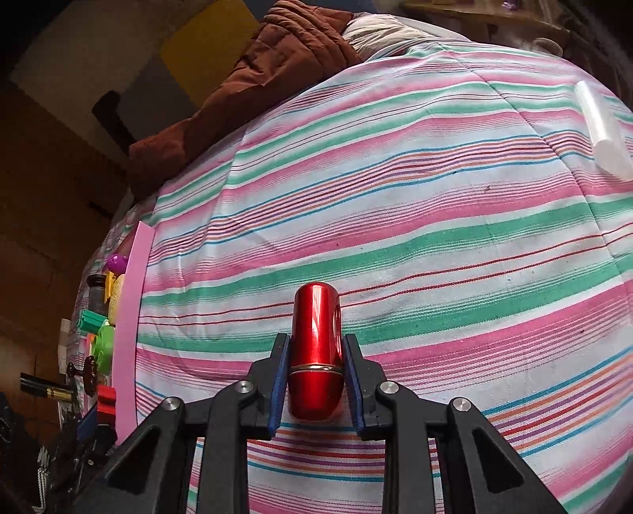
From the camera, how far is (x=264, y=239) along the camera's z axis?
0.639 feet

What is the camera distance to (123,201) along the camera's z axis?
735mm

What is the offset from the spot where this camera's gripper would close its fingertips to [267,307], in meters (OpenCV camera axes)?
(-0.034, -0.015, 0.036)

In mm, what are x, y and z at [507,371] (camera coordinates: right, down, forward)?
(95, 47, 85)

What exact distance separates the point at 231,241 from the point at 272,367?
15.1 centimetres

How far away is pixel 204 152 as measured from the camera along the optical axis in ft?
1.14

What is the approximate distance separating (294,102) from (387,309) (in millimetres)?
294

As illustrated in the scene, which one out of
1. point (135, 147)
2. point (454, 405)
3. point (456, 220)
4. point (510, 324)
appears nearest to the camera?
point (454, 405)

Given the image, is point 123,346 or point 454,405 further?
point 123,346

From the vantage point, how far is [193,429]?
0.206 feet

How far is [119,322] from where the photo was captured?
0.20 metres

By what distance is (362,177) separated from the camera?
0.17 m

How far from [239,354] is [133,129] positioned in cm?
119.7

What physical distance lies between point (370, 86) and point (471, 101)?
0.12 m

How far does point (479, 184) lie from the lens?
0.13 m

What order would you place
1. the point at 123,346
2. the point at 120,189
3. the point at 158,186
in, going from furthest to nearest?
the point at 120,189
the point at 158,186
the point at 123,346

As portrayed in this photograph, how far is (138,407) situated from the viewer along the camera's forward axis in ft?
0.59

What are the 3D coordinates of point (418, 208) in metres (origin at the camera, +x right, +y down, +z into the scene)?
(0.068, -0.045, 0.145)

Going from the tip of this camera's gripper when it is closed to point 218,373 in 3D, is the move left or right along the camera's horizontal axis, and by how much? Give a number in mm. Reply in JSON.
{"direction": "left", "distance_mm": 72}

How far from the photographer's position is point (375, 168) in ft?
0.57

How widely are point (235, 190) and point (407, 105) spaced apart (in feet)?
0.67

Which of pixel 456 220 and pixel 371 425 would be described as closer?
pixel 371 425

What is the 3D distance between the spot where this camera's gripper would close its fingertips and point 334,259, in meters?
0.06

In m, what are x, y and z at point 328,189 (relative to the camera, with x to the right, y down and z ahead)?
(0.011, -0.069, 0.186)

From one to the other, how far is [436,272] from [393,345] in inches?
1.86

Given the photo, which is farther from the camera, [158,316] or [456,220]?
[158,316]

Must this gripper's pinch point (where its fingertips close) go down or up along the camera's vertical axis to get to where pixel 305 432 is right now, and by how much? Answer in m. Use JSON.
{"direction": "down", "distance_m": 0.051}
